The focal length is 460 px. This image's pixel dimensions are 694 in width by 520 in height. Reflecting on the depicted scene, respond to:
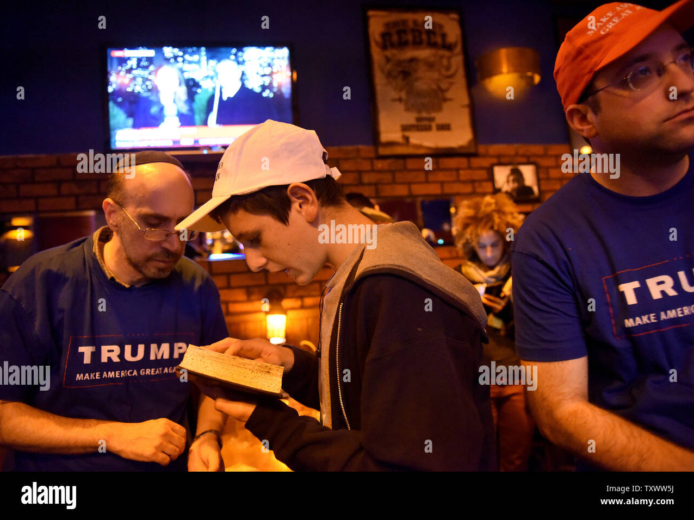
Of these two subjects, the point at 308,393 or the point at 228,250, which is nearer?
the point at 308,393

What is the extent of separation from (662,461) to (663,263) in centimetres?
45

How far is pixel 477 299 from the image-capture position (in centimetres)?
103

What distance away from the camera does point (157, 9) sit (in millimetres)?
3471

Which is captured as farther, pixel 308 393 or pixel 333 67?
pixel 333 67

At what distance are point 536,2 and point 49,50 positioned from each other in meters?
3.97

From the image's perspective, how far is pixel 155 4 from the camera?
3473 millimetres

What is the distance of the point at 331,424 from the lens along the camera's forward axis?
1.05 m

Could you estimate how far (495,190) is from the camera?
3.79 m

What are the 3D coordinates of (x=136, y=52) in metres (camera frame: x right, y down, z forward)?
(-1.49, -1.47, 3.25)

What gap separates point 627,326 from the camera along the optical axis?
1097 mm

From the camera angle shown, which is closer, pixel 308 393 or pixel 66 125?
pixel 308 393

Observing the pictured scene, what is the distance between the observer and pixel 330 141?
362 cm

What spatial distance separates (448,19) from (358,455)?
3865 millimetres

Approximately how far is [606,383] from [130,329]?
1432 mm

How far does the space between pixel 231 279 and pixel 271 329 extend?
54 centimetres

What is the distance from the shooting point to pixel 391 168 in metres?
3.65

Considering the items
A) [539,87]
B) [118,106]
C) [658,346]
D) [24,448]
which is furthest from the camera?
[539,87]

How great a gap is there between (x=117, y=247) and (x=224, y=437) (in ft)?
4.21

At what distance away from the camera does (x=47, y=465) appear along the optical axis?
54.1 inches

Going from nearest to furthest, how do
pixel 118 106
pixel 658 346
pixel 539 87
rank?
pixel 658 346
pixel 118 106
pixel 539 87

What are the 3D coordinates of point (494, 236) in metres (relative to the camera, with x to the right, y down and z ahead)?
(0.94, -0.15, 2.92)

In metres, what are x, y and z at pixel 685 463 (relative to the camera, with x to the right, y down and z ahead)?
(0.74, 0.44, 1.00)
